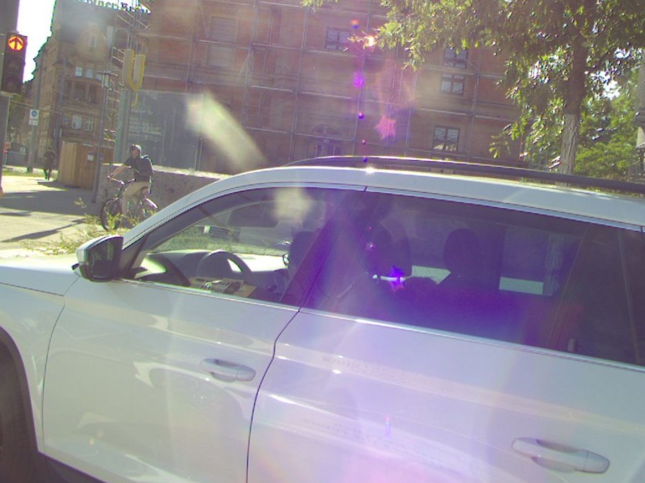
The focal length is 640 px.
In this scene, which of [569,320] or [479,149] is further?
[479,149]

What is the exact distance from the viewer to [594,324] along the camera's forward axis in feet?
9.28

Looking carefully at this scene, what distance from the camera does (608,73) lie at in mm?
4799

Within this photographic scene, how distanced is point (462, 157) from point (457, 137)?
4.54 ft

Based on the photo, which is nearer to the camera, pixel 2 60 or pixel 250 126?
pixel 2 60

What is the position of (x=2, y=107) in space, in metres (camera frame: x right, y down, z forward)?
(-4.49, -1.84, 9.25)

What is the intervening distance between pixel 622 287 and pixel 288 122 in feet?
104

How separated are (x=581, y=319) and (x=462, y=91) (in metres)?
31.3

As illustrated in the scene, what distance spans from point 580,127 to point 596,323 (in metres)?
2.16

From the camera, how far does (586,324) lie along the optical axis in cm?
290

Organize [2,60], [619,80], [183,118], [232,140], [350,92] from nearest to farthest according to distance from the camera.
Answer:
[619,80]
[2,60]
[183,118]
[232,140]
[350,92]

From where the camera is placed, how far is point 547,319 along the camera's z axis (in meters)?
3.02

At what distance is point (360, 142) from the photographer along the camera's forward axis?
31.2 metres

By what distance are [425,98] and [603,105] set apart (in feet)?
92.0

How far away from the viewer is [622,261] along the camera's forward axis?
5.42 ft

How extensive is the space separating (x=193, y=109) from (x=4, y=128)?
15519mm

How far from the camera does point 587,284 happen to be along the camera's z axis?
1.68 meters

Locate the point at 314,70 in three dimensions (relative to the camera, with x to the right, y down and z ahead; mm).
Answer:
(-370, -8380, 32171)

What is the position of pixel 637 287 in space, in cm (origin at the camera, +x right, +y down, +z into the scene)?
(79, 11, 155)

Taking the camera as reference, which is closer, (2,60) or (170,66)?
(2,60)

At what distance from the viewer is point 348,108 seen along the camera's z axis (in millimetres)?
32126

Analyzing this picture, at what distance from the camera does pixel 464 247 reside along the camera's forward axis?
1874 millimetres

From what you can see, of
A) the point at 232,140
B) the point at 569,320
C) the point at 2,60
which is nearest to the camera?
the point at 569,320
